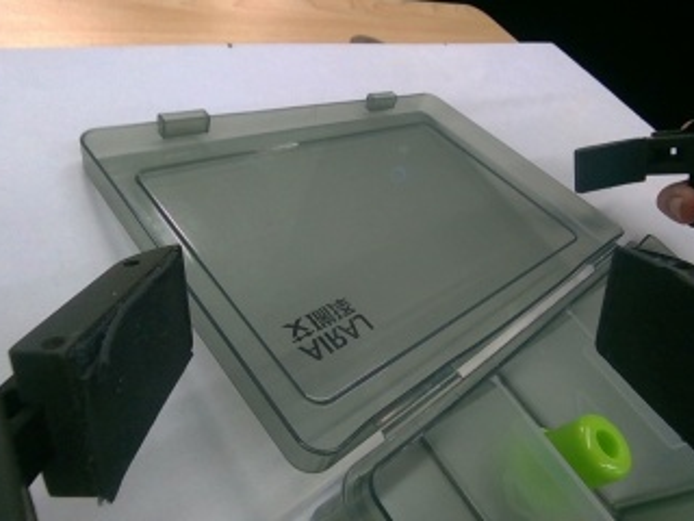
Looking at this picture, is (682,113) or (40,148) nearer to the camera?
(40,148)

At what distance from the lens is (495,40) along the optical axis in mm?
490

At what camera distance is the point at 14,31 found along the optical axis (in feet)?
0.736

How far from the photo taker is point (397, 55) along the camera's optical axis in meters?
0.330

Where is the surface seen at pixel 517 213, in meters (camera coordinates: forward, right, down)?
(0.259, 0.093, -0.026)

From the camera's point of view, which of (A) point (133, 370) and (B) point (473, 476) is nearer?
(A) point (133, 370)

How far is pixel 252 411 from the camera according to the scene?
0.137 meters

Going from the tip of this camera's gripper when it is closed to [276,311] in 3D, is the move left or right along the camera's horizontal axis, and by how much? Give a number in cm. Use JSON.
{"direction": "left", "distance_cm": 3.3}

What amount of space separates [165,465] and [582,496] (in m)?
0.105

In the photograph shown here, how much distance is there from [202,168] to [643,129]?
433mm

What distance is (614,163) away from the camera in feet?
0.833

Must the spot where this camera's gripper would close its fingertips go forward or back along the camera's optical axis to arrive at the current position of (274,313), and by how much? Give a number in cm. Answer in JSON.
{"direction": "forward", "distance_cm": 4.9}

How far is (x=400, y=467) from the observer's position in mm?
144

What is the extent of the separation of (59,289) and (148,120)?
0.087 metres

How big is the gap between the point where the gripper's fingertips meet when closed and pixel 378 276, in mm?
79

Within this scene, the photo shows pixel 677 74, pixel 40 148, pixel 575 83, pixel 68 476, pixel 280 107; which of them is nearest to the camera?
pixel 68 476

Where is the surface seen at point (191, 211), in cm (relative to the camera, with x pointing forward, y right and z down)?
(17.3, -5.7, -1.8)

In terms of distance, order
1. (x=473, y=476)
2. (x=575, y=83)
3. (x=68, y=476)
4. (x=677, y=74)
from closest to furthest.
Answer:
(x=68, y=476) < (x=473, y=476) < (x=575, y=83) < (x=677, y=74)

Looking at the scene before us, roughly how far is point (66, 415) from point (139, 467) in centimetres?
6.1

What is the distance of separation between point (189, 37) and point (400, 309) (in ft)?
0.702

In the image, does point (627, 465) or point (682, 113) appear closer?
point (627, 465)

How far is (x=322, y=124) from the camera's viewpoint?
239 millimetres

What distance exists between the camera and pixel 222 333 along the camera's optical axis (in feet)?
0.485

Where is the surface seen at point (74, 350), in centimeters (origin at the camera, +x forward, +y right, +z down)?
(6.5, -3.8, 1.2)

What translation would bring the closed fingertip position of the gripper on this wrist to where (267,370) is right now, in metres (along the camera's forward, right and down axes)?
(0.035, -0.034, 0.032)

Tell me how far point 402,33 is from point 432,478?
376 mm

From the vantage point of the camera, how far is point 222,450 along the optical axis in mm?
127
